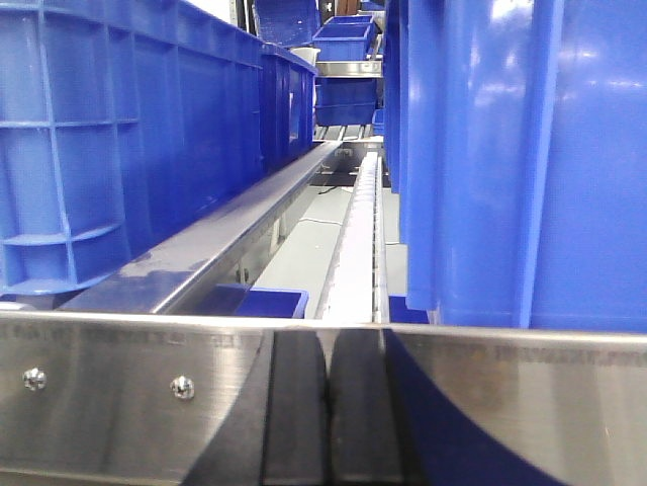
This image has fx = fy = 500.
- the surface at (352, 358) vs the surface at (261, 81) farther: the surface at (261, 81)
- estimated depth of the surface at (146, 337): 7.8 inches
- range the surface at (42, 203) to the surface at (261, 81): 15.6 inches
